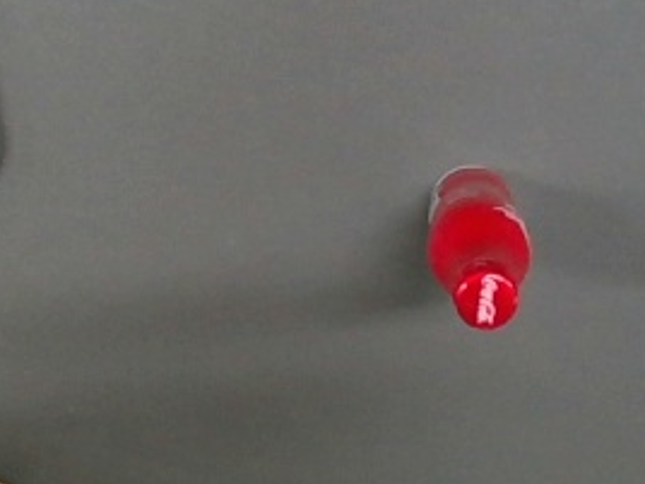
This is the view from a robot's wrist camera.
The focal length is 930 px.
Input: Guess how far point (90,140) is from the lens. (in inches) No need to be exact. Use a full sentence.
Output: The camera is separated from point (90,140) by 24 in.
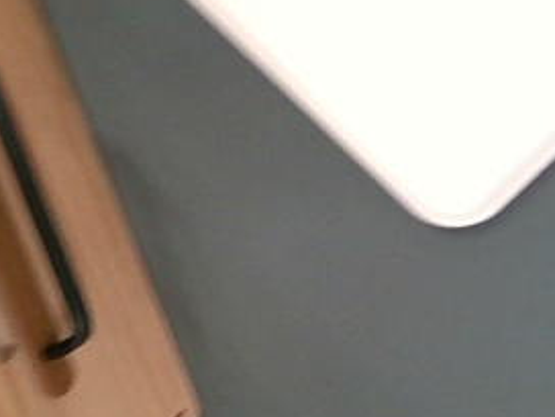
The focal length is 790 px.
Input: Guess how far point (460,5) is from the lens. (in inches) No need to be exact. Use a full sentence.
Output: The camera is separated from point (460,5) by 18 in.
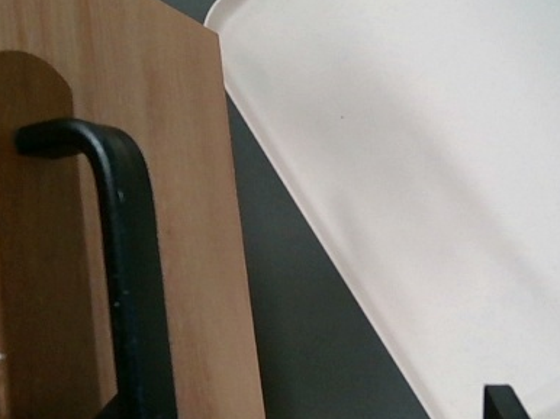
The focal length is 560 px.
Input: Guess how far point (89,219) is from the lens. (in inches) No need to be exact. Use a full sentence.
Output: The camera is separated from point (89,219) by 7 in.
